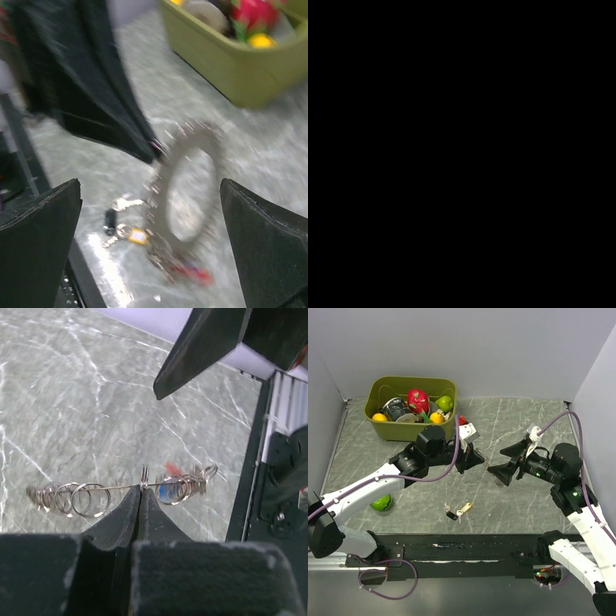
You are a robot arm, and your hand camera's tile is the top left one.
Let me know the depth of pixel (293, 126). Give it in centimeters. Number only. 48.5
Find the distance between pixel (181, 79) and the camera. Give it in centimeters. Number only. 61.0
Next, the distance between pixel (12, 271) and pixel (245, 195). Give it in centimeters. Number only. 9.3
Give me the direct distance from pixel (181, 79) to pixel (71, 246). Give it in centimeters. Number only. 43.6
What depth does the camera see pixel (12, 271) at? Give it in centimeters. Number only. 8.1
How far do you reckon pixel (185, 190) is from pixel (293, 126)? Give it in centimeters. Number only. 24.8
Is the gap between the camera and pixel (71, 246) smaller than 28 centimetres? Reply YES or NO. NO
